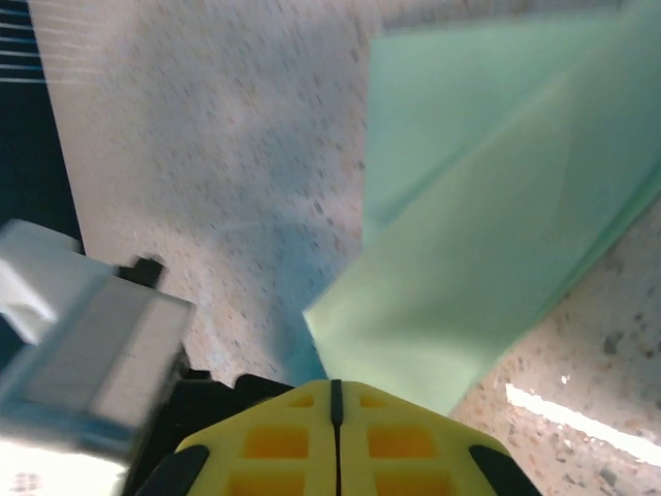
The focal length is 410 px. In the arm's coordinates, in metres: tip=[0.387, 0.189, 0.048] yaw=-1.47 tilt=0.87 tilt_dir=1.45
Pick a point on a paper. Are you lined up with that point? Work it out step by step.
Paper: pixel (514, 134)
Going straight down, the gripper lands at: (411, 360)
Gap right in the image ≈ 0.017 m
Gap up in the image ≈ 0.059 m
Image right, in the arm's axes = (cos(yaw), sin(yaw)) = (cos(-1.47), sin(-1.47)) = (0.101, -0.995)
Image up, in the arm's axes = (-sin(yaw), cos(yaw)) = (0.995, 0.101)
Move = gap right × image right + gap up × image up = 0.017 × (0.101, -0.995) + 0.059 × (0.995, 0.101) = (0.060, -0.011) m
New position = tip + move = (0.387, 0.189) + (0.060, -0.011) = (0.447, 0.178) m
Distance to move = √(0.060² + (-0.011)²) = 0.061 m
Lined up (within 0.02 m)? 0.061 ≥ 0.02, so no
